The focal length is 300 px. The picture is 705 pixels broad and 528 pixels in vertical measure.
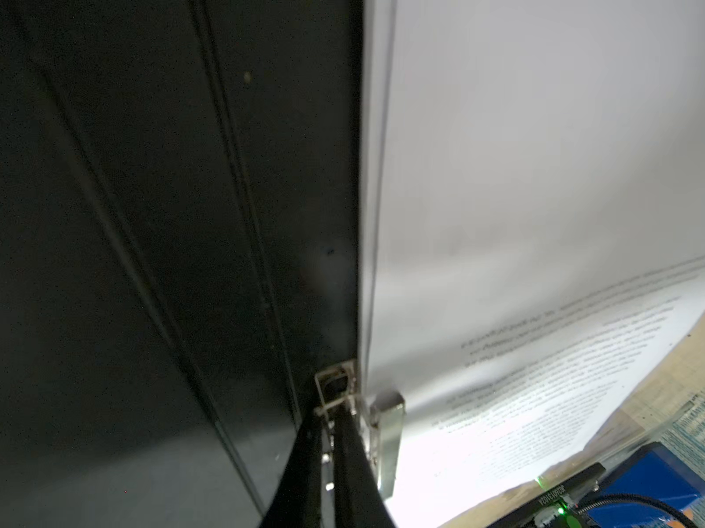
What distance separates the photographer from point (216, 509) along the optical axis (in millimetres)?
104

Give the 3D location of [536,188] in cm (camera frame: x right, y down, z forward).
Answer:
(4.1, -1.6, 6.8)

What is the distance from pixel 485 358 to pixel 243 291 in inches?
3.67

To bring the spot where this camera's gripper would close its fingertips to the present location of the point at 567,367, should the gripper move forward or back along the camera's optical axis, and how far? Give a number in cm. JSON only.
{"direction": "forward", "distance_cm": 5.6}

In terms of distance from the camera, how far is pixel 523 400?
15.4 cm

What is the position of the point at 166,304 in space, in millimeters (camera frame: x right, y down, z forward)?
(-37, 7, 57)

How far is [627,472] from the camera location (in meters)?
0.488

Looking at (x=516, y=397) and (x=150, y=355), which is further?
(x=516, y=397)

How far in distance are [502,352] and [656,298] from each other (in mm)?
84

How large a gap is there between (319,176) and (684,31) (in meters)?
0.078

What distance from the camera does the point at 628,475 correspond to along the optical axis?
0.487 m

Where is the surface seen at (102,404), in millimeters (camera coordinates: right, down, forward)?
(-57, 30, 64)

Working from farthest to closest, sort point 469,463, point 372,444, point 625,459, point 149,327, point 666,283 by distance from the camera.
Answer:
point 625,459 > point 469,463 > point 666,283 > point 372,444 > point 149,327

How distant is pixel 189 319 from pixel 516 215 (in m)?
0.076

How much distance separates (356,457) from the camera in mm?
71

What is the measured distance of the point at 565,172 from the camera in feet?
0.223

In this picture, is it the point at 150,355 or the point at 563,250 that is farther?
the point at 563,250

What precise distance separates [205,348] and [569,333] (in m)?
0.137

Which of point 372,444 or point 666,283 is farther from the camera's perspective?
point 666,283

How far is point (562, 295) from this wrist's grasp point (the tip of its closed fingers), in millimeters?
87

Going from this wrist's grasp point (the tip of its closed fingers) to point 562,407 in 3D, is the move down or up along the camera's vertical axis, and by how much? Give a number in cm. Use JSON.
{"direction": "down", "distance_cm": 3.2}

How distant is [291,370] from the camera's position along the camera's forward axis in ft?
0.254

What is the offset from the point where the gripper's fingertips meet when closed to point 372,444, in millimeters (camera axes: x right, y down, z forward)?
(14, 14, 16)

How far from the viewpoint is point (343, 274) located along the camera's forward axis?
0.067 m

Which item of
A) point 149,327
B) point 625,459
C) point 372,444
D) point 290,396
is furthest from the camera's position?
point 625,459

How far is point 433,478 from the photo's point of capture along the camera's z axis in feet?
0.544
